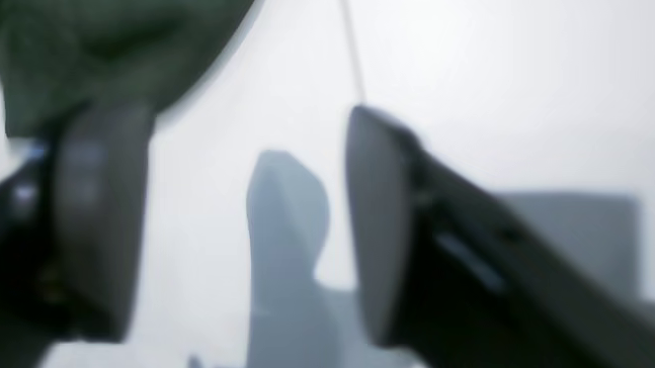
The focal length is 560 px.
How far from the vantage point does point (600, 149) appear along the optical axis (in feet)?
0.541

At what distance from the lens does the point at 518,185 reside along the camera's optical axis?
0.172m

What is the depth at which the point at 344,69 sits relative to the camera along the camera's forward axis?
0.599ft

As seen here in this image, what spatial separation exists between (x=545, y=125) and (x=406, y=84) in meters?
0.041

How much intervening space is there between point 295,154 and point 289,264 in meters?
0.038

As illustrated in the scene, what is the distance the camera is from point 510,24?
0.169 m

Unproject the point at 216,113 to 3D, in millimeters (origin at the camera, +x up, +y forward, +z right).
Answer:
(25, 191, -39)

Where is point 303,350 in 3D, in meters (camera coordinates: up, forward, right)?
(-0.058, 0.193, -0.009)

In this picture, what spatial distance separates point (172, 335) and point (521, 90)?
146mm

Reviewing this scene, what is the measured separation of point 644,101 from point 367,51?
0.076 m

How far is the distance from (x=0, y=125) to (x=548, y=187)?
206 millimetres

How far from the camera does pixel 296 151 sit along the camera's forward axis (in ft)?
0.616

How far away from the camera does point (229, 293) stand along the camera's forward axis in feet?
0.650

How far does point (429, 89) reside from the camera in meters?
0.175

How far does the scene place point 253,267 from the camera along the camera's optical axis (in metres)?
0.195

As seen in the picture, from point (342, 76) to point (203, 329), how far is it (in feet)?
0.342

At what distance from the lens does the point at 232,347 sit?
0.200 meters

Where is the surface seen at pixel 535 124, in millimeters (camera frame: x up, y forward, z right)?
(17, 169, 58)
